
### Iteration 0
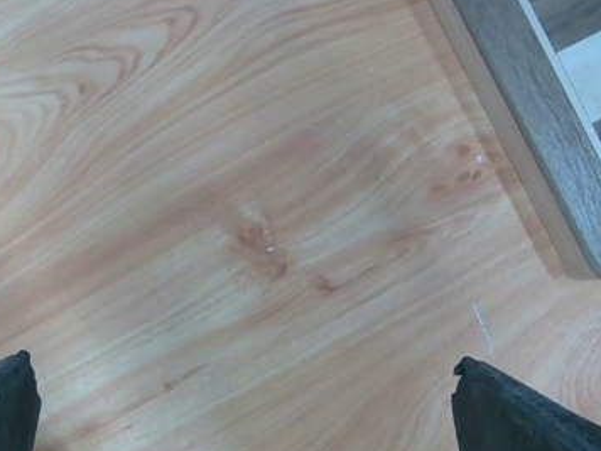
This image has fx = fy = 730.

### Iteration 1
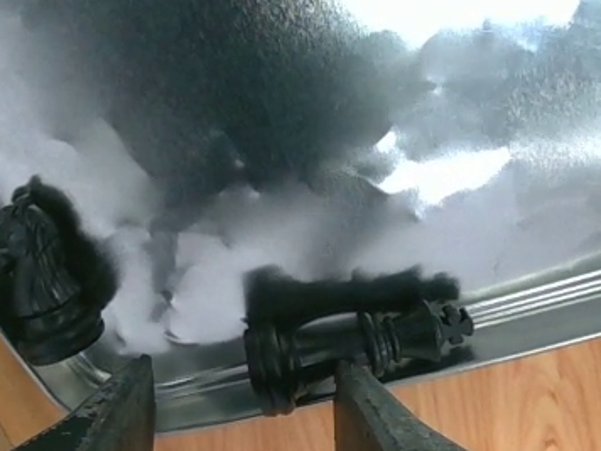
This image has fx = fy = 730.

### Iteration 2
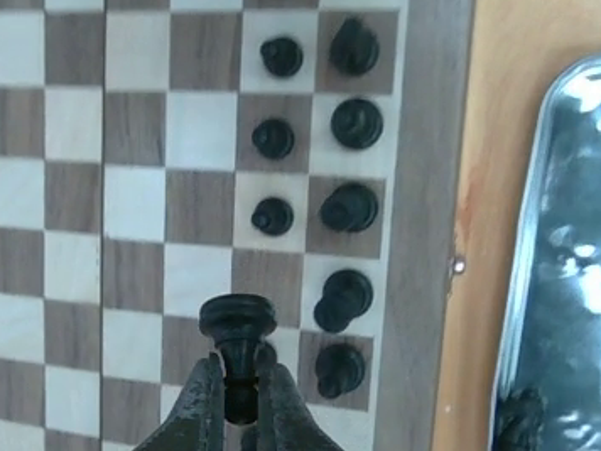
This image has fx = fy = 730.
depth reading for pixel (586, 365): 28.8 centimetres.
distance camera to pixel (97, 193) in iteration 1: 13.9 centimetres.
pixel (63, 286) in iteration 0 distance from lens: 29.7 centimetres.
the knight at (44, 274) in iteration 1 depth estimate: 14.0 centimetres.
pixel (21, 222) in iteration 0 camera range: 30.0 centimetres.
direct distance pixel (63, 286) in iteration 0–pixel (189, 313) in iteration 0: 5.4 centimetres.
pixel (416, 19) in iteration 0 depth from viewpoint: 31.1 centimetres.
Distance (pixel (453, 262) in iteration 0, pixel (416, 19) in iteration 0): 10.1 centimetres.
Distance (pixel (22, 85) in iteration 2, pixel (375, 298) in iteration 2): 17.5 centimetres.
